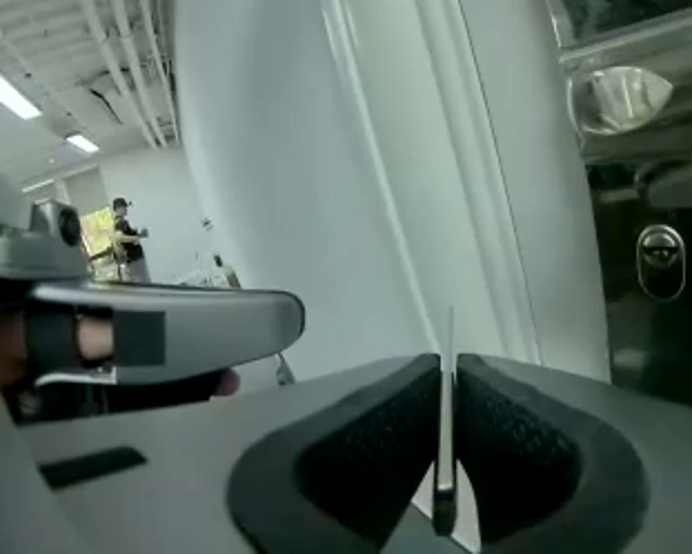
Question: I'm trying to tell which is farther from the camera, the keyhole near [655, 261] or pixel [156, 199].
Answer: pixel [156, 199]

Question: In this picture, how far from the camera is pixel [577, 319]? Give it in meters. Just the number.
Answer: 0.173

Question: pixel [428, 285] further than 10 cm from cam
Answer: yes

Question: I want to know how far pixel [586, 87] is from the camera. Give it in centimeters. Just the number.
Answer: 10.0

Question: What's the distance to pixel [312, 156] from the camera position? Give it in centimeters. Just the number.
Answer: 42.0

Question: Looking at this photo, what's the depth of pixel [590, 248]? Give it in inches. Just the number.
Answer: 5.7

